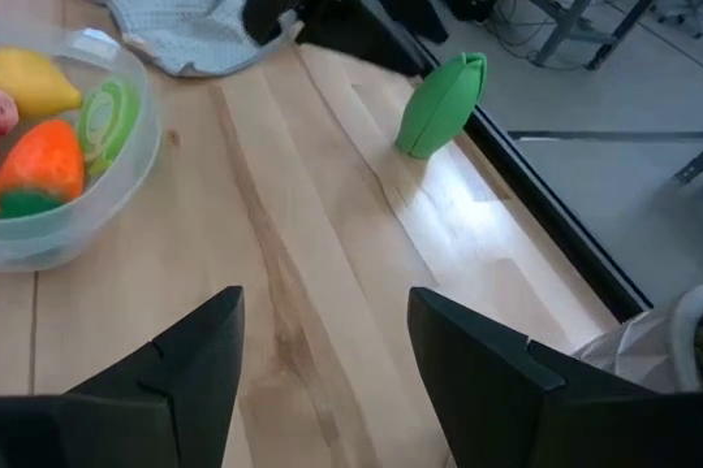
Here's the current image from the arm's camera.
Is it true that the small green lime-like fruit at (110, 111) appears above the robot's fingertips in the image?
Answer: yes
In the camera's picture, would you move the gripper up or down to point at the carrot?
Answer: up
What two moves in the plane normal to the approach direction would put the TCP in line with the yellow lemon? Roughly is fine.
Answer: left: 179 millimetres; up: 58 millimetres
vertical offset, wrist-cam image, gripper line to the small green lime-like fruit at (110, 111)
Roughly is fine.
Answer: up: 34 millimetres
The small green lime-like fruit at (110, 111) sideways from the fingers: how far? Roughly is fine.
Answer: left: 125 millimetres
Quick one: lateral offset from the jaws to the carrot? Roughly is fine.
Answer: left: 136 millimetres
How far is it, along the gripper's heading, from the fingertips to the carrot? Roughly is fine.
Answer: 110 millimetres
